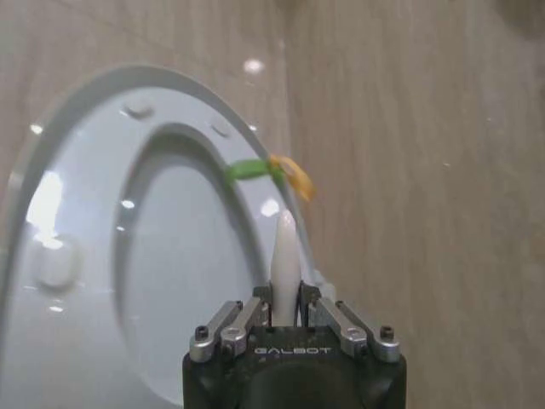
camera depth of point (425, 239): 59.7 cm.
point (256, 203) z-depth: 46.1 cm.
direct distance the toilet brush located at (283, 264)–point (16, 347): 23.8 cm.
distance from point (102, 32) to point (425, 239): 83.5 cm.
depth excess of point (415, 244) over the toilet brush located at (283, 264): 41.0 cm.
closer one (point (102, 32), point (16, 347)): Point (16, 347).
